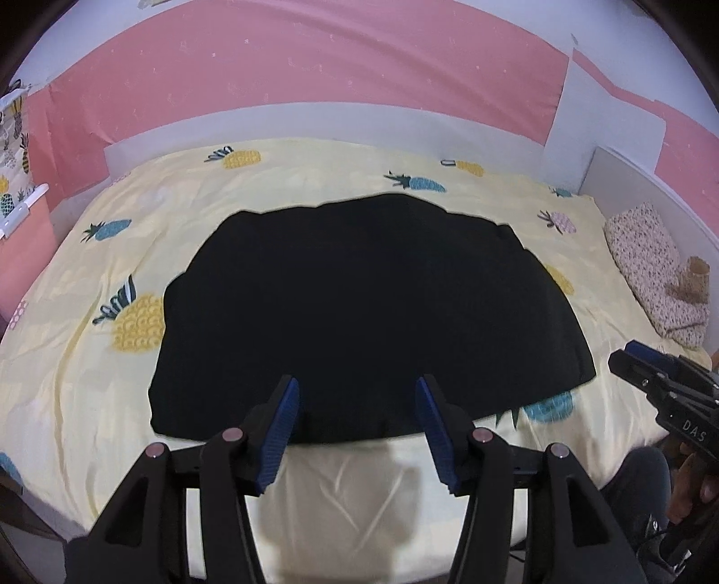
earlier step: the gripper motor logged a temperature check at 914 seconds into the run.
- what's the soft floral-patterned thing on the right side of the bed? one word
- pillow
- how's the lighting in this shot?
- it's bright and fairly even, with a soft shadow near the bottom of the bed.
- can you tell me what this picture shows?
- a black piece of cloth is spread out on a bed with a pale yellow pineapple-print sheet, with black and blue gripper fingers in the foreground and a pink and white wall behind.
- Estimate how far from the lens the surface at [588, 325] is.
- That's 15.2 inches.
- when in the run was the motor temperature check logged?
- at 914 seconds
